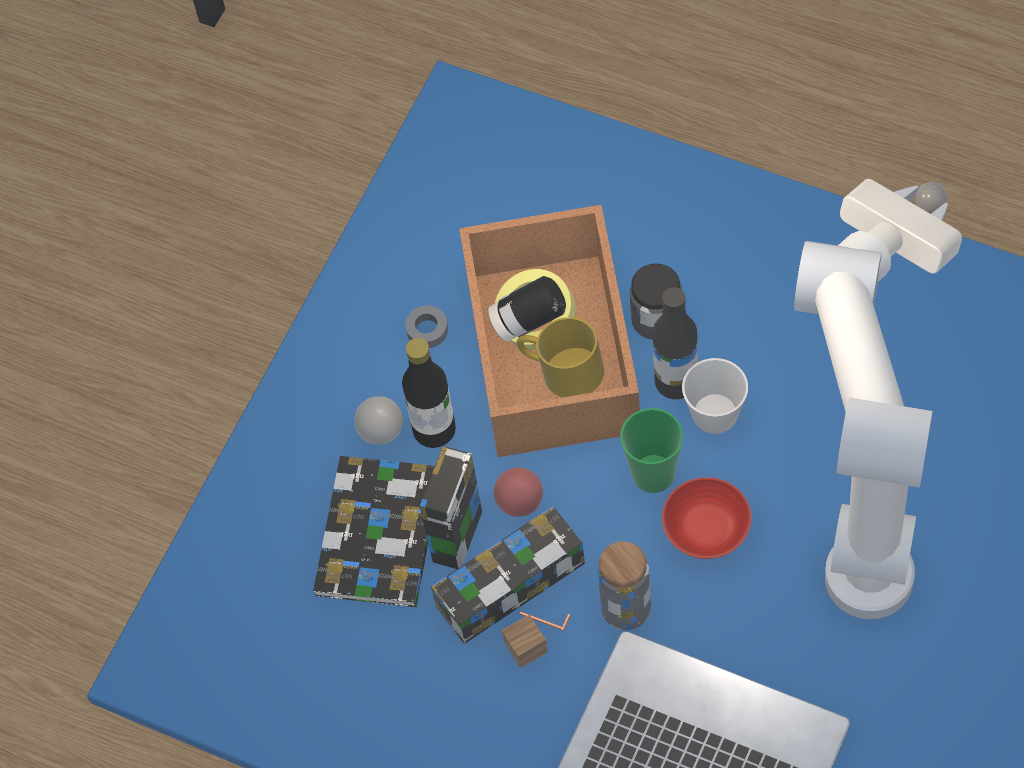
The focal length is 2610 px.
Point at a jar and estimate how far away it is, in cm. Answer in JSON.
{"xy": [527, 308], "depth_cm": 356.3}
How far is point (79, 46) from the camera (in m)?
4.760
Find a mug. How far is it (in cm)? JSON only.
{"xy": [567, 356], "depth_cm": 360.5}
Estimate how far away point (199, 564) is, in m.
3.534
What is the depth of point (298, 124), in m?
4.645
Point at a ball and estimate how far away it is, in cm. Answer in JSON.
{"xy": [931, 196], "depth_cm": 338.5}
